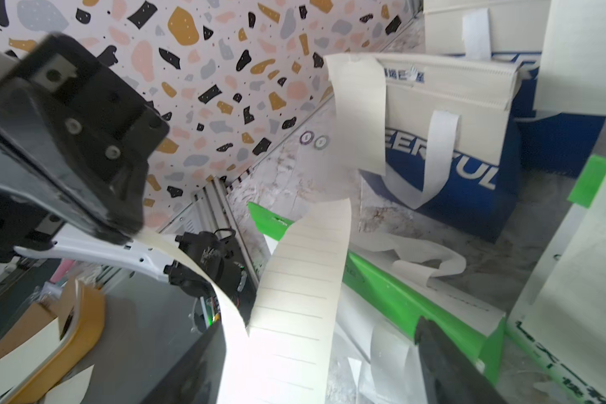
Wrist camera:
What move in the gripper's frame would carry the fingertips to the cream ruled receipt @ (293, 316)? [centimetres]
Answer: 1.7 centimeters to the left / 4.2 centimeters down / 4.1 centimeters forward
